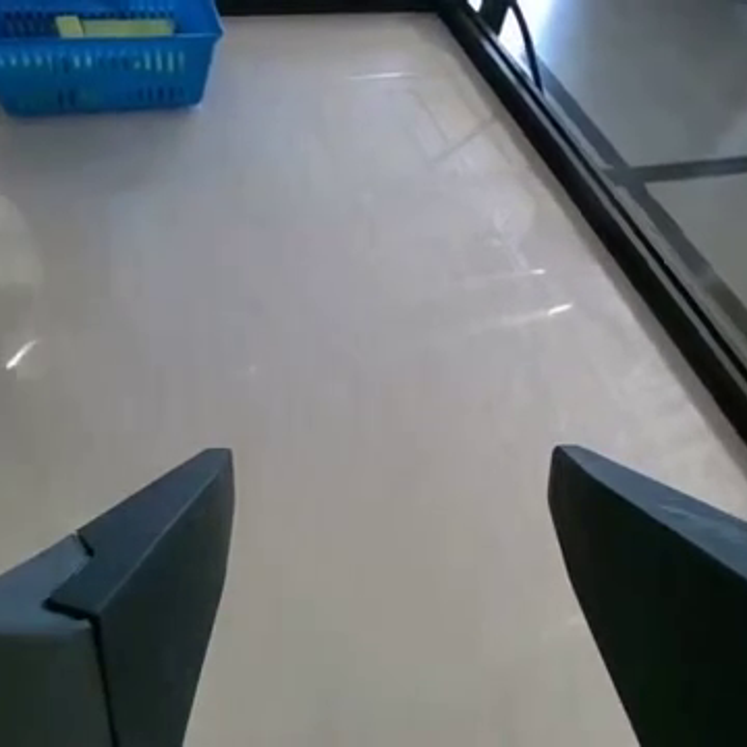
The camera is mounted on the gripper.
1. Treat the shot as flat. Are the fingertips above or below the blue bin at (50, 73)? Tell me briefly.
The fingertips appear below the blue bin at (50, 73) in the shot.
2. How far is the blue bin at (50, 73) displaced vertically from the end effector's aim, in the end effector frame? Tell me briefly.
Target offset 3.1 inches up.
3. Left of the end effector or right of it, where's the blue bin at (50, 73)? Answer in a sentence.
It's left for the blue bin at (50, 73).
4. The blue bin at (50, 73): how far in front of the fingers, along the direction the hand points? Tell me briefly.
Around 13.6 inches to go.
